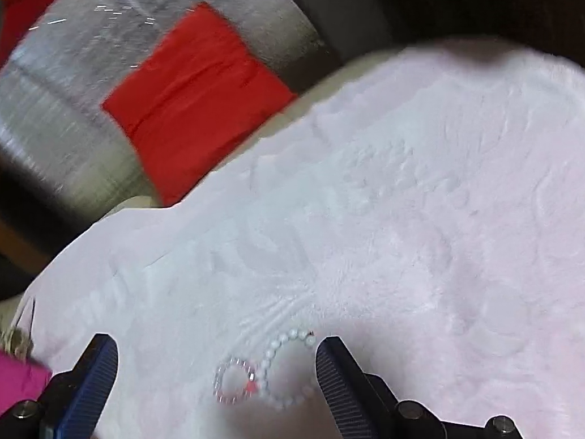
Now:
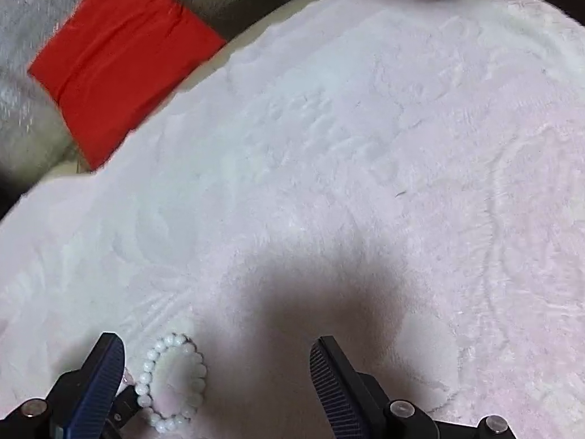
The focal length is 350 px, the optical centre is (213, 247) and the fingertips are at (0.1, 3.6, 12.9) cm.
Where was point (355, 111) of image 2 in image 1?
[433, 155]
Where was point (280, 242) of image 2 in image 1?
[385, 252]
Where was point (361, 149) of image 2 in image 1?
[442, 183]
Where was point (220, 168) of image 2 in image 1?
[321, 198]
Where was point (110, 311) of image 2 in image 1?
[218, 318]
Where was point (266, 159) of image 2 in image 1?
[365, 192]
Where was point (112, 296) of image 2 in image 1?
[219, 305]
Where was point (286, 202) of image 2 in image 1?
[387, 224]
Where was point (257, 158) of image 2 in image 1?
[356, 191]
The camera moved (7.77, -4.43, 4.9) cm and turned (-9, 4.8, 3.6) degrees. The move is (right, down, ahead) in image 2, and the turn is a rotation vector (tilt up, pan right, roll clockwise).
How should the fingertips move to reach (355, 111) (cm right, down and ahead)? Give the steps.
In image 1: (433, 155)
Lens distortion: too large to triangulate
Depth: about 23.6 cm
Right of the camera: about 10.8 cm
Down from the camera: about -10.3 cm
Offset = (right, down, depth) - fingertips = (10.8, -10.3, 23.6) - (0.1, 3.6, 12.9) = (10.7, -13.9, 10.7) cm
Would closing now pinch that exact spot? no
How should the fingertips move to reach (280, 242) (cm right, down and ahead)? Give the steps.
In image 1: (385, 252)
Lens distortion: too large to triangulate
Depth: about 23.0 cm
Right of the camera = (x - centre x) * depth / focal length = (280 - 213) * 23.0 / 350 = 4.4 cm
Down from the camera = (y - centre y) * depth / focal length = (242 - 247) * 23.0 / 350 = -0.3 cm
Offset = (right, down, depth) - fingertips = (4.4, -0.3, 23.0) - (0.1, 3.6, 12.9) = (4.3, -3.9, 10.1) cm
Would closing now pinch that exact spot? no
